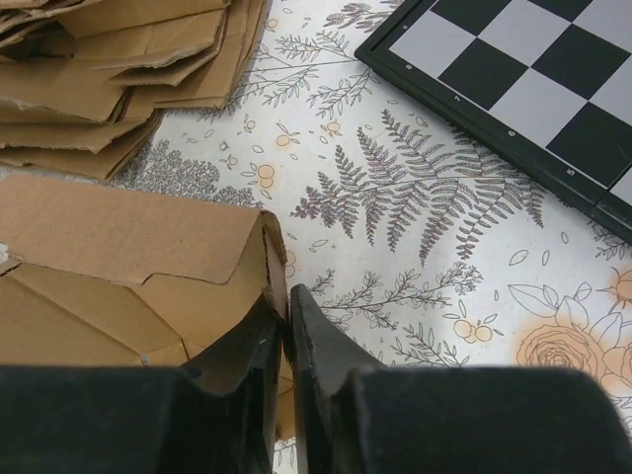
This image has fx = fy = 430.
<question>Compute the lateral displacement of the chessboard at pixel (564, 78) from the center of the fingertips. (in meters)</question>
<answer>0.152 m right</answer>
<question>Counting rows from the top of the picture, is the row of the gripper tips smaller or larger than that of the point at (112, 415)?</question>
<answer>smaller</answer>
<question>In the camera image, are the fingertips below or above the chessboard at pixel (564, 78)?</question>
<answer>below</answer>
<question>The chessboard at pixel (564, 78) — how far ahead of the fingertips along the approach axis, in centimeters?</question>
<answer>13.5 cm</answer>
